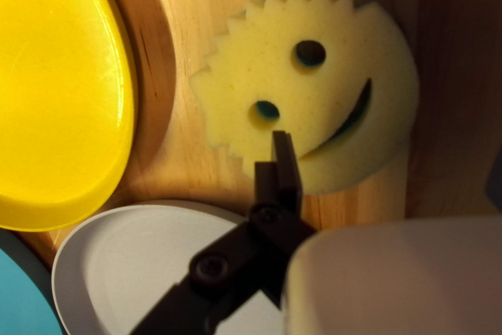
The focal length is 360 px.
Please work out how wide the toothed yellow foam sponge is. Answer: Close to 98 mm.
Work out how far the yellow plate at column 31, row 85 is from the toothed yellow foam sponge at column 307, row 75. Answer: Best guess: 191 mm.
